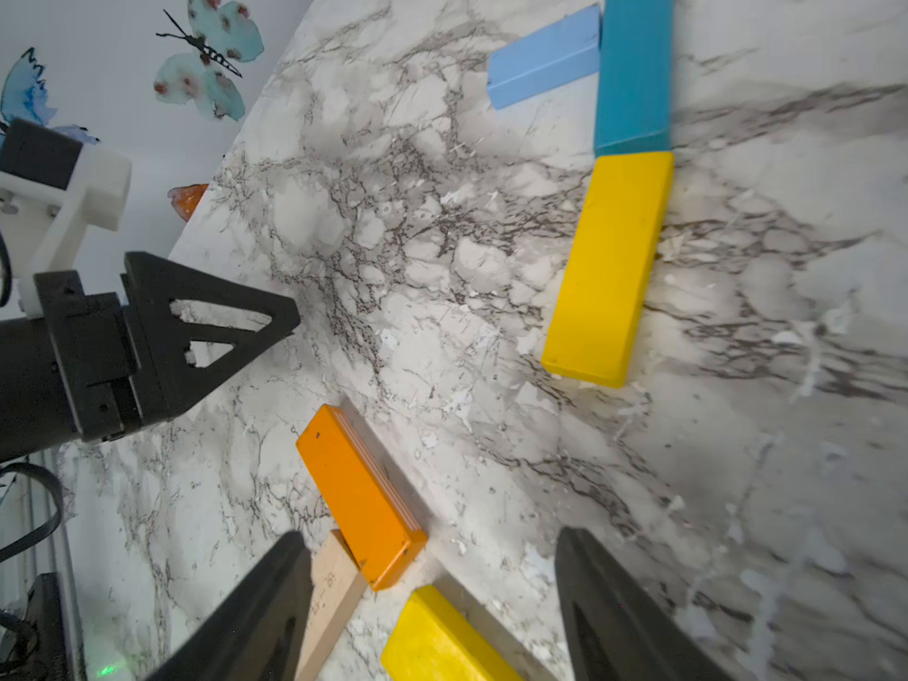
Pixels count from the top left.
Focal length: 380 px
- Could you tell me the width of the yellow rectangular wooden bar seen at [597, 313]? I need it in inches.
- My estimate is 1 inch.
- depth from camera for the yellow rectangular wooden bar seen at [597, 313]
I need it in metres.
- It's 0.15 metres away.
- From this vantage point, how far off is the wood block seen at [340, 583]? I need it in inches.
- Depth: 7 inches.
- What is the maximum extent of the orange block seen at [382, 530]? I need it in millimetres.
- Maybe 86 millimetres.
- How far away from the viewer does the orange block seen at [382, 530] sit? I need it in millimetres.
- That's 169 millimetres.
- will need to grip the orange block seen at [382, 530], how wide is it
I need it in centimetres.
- That'd be about 3 centimetres.
